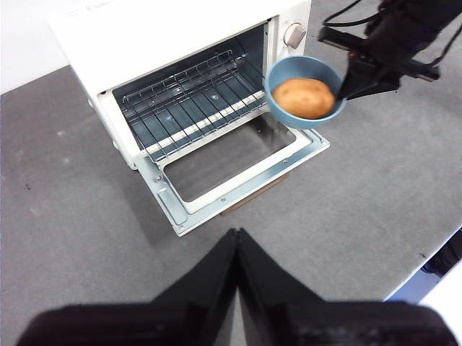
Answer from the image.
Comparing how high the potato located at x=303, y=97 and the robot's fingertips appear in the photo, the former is higher.
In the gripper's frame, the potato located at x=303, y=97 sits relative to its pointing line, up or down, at 0.007 meters up.
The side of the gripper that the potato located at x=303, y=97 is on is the right.
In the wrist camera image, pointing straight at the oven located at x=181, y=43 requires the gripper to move up.
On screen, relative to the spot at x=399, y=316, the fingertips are higher.
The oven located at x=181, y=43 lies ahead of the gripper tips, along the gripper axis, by 0.379 meters.
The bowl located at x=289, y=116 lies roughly 0.376 meters from the fingertips.
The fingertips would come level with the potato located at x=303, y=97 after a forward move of 0.387 meters.
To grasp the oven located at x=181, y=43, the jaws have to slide left.
